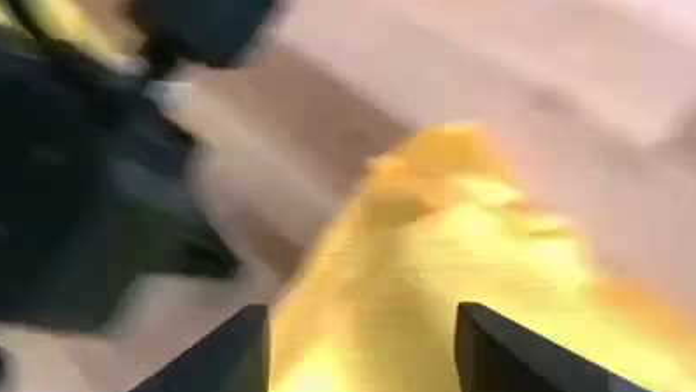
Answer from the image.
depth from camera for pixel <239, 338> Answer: 0.084 meters
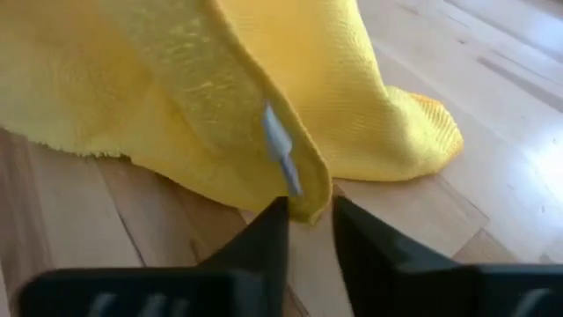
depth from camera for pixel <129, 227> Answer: 0.121 meters
